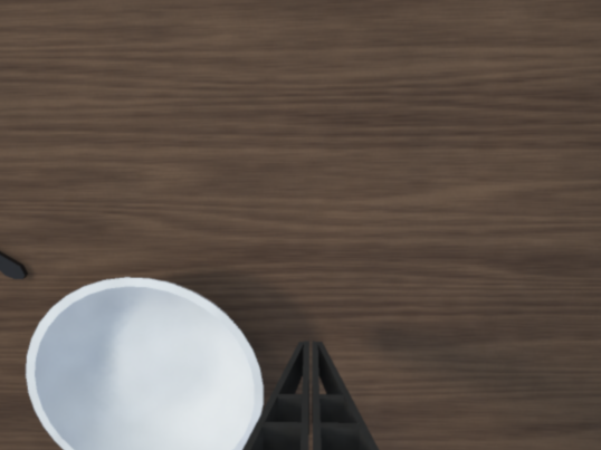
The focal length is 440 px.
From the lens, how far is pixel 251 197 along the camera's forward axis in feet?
0.512

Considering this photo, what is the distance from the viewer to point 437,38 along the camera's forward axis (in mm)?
141

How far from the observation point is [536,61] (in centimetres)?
14.2

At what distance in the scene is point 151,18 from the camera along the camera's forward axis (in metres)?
0.142

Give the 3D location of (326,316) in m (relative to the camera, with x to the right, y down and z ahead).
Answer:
(0.010, 0.035, 0.167)

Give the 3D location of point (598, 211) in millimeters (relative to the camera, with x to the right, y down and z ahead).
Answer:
(103, -5, 154)

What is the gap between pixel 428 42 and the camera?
0.142 meters

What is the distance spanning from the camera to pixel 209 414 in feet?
0.556

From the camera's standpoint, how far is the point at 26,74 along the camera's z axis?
0.147m

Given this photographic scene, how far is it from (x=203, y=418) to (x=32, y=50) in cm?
14.4

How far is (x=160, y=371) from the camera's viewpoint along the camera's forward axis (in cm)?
17.0

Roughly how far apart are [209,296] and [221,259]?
0.052 ft

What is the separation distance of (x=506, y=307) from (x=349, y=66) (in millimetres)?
104

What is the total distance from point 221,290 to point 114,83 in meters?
0.081
